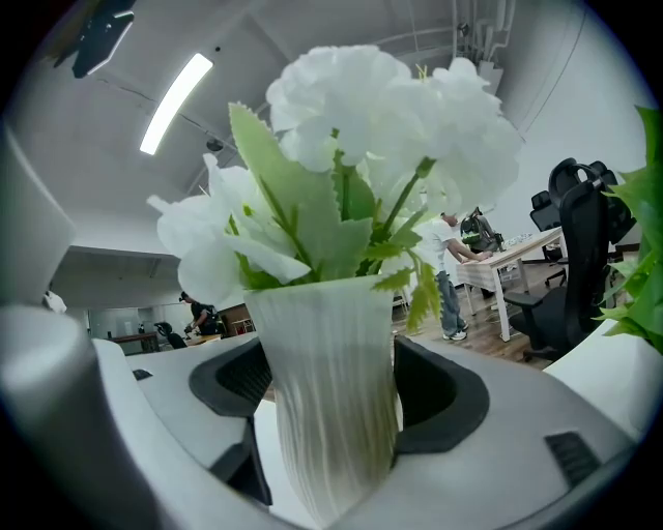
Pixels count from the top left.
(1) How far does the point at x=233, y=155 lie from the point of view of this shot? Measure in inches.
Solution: 86.0 inches.
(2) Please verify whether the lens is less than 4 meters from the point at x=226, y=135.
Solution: yes
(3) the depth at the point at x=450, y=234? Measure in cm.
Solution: The depth is 143.9 centimeters.
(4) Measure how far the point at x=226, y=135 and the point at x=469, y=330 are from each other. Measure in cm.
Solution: It's about 441.2 centimeters.
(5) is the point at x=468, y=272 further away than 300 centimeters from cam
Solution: no
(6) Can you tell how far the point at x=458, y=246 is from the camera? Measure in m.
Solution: Somewhere near 1.400 meters.
